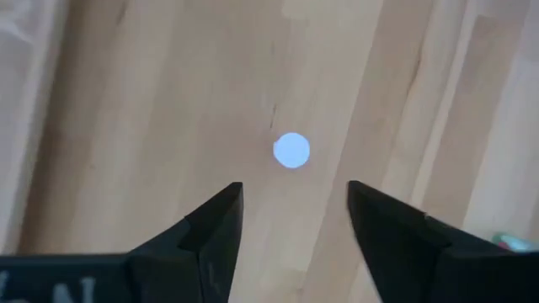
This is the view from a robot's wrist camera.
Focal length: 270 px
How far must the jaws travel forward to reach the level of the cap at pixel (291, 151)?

approximately 9.6 cm

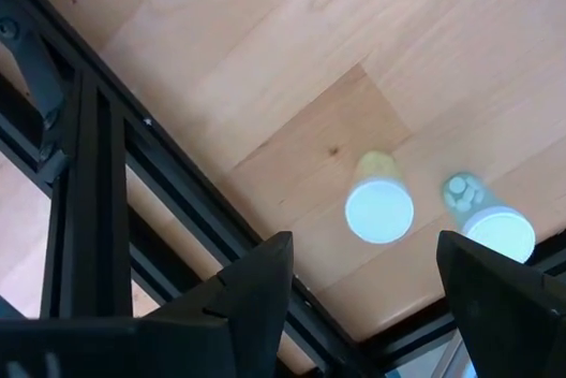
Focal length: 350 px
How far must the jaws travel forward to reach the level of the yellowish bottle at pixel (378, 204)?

approximately 2.7 cm

